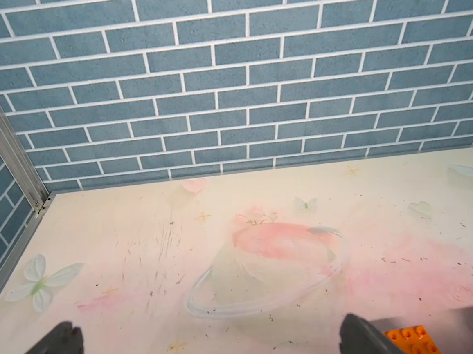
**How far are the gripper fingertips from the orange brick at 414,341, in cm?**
33.1

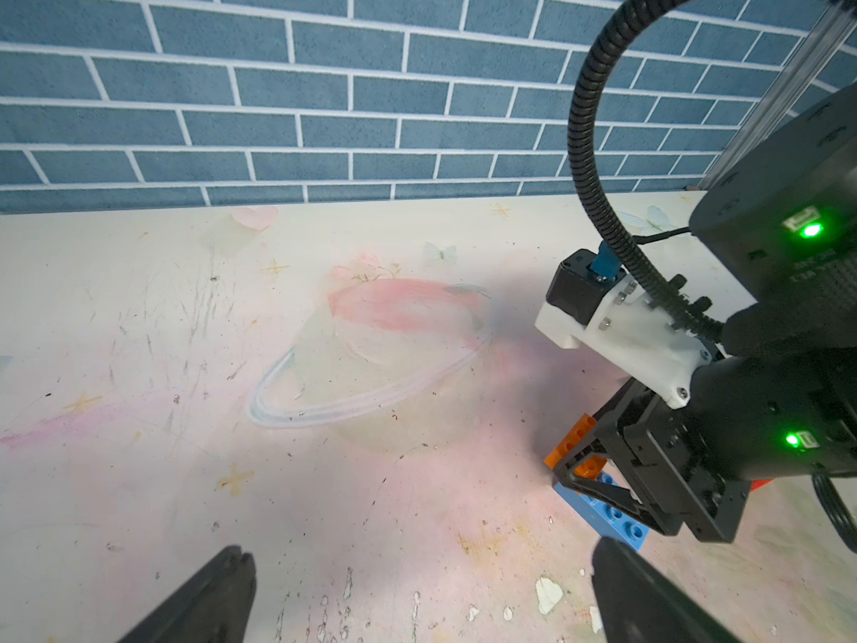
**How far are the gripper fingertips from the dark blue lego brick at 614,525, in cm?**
19.9

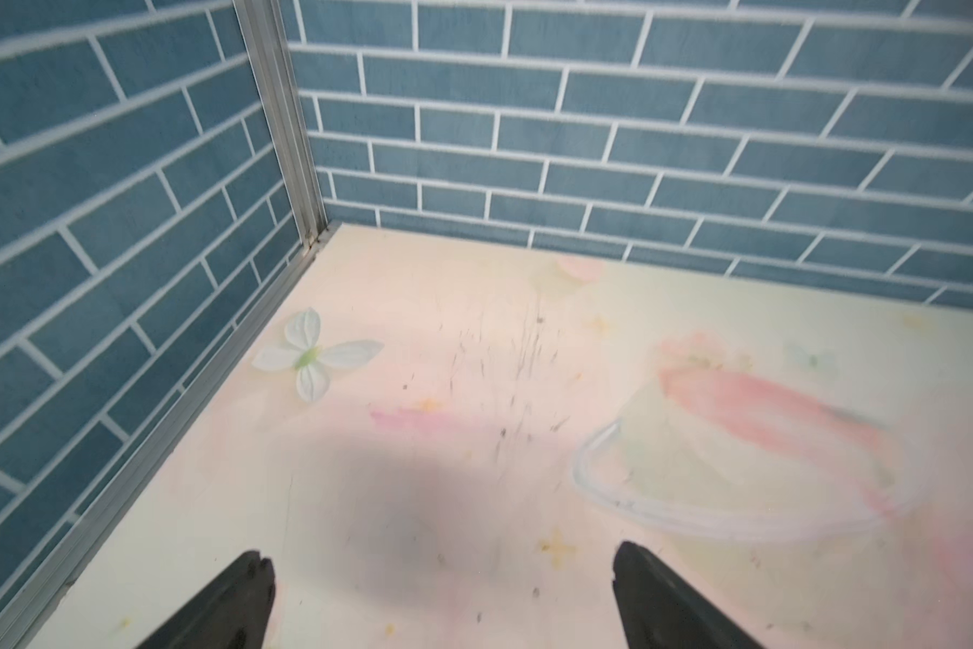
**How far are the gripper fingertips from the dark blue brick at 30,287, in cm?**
31.1

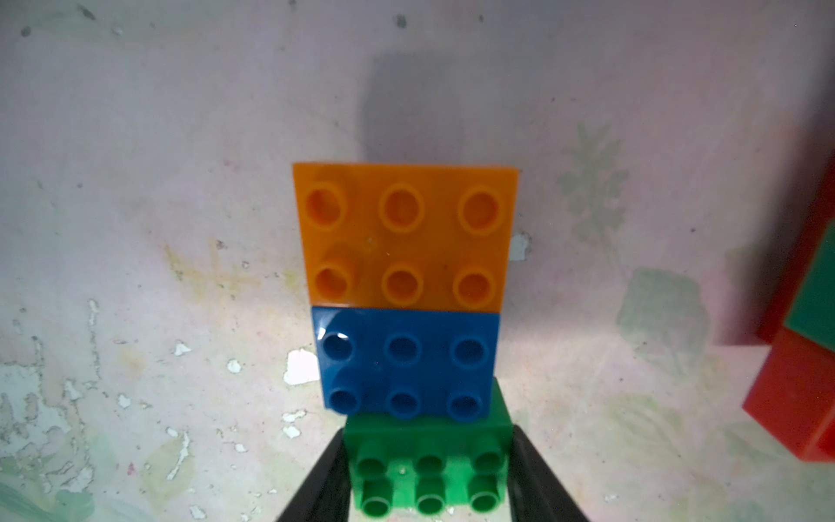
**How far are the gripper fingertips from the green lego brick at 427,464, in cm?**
1.4

